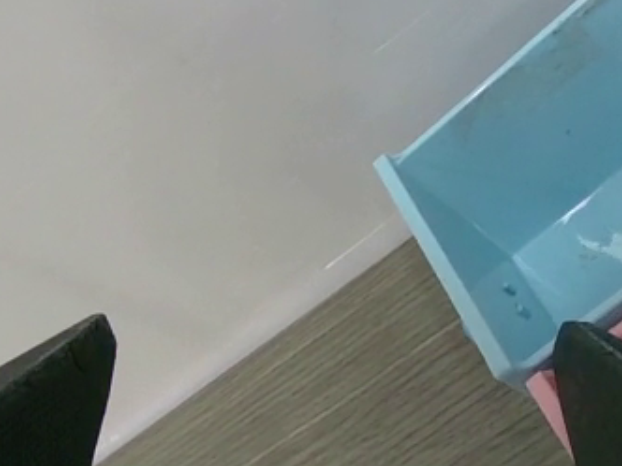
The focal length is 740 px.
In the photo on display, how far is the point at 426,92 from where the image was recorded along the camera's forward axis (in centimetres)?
23.9

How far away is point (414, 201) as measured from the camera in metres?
0.181

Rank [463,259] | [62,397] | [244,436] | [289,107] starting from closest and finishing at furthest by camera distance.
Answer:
[62,397] < [463,259] < [289,107] < [244,436]

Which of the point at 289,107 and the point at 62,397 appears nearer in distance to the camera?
the point at 62,397

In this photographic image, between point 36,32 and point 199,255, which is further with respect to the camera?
point 199,255

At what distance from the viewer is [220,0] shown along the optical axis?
195mm

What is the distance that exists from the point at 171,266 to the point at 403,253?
8.5 centimetres

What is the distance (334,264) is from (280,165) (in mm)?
61

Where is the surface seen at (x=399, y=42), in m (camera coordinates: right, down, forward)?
(0.027, -0.057, 0.221)

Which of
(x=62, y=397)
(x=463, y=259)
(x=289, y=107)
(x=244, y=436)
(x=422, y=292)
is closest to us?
(x=62, y=397)

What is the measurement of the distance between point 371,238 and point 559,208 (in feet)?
0.256

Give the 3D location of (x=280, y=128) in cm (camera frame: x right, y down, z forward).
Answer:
(-0.9, -3.3, 23.3)

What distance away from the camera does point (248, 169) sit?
0.242m

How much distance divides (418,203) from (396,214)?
0.097 meters

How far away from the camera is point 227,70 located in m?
0.211

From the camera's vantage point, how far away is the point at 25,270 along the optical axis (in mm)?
248

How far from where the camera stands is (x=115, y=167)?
22.6 cm

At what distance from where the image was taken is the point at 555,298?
0.227 m

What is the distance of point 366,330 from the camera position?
274 millimetres

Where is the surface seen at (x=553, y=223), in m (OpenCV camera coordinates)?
(0.079, -0.003, 0.235)

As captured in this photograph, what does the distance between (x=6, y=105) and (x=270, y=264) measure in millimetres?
114

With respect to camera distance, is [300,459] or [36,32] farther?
[300,459]

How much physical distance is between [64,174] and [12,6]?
0.185ft
